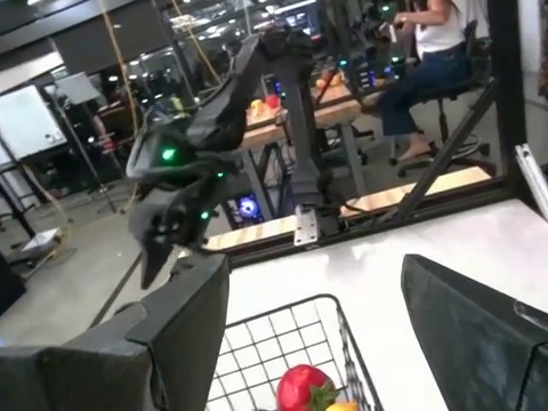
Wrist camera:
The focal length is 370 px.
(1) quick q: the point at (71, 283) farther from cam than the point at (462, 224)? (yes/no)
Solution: yes
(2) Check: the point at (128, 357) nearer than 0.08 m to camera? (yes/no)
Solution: yes
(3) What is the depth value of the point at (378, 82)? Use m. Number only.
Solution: 2.55
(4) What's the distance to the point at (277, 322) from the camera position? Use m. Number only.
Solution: 0.60
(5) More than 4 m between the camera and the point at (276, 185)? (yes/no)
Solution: no
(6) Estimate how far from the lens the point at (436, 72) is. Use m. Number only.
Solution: 2.32
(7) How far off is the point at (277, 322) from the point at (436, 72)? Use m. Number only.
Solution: 2.26
